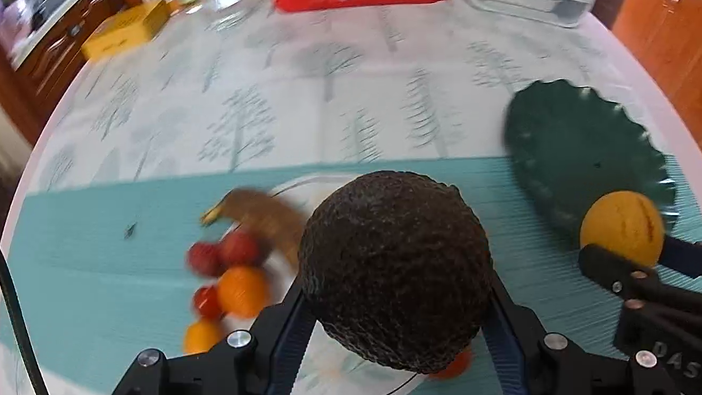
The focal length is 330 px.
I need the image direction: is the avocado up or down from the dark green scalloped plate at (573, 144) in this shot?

Down.

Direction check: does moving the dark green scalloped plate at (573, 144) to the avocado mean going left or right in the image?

Left.

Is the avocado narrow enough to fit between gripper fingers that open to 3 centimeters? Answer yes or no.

No.

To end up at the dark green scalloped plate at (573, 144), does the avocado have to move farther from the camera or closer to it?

Farther.

